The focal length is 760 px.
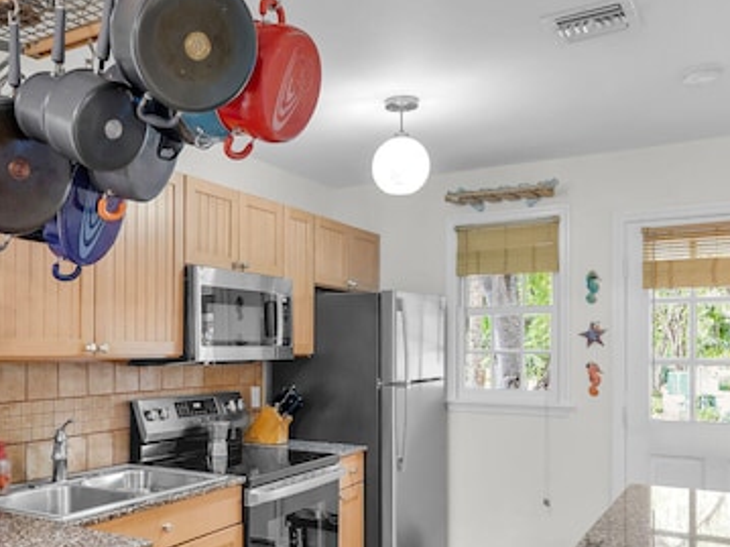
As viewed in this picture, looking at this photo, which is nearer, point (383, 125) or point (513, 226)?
point (383, 125)

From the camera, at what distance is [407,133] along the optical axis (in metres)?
3.87

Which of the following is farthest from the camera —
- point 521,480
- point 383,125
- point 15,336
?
point 521,480

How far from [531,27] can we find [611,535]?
65.6 inches

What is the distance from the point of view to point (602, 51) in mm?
2983

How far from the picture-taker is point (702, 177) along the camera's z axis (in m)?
4.19

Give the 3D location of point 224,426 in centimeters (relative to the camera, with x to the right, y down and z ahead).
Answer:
(-63, 69, 336)

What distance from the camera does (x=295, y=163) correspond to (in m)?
4.41

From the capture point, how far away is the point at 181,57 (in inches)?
48.6

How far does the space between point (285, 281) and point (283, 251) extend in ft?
0.63

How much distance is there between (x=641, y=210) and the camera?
429 centimetres

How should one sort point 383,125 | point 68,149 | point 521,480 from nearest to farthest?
point 68,149
point 383,125
point 521,480

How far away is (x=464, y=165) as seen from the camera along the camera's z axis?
4613 mm

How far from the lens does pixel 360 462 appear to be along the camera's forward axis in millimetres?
3946

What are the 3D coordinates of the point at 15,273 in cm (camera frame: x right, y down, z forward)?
(-113, 0, 238)

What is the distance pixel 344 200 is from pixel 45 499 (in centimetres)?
292

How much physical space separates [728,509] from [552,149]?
2.23 metres

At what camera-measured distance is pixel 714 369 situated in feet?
13.6

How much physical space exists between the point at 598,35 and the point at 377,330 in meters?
1.80

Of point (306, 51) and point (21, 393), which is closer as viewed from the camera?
point (306, 51)

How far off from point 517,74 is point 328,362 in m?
1.78

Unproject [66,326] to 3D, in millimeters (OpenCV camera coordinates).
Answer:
(-1038, 181, 2552)
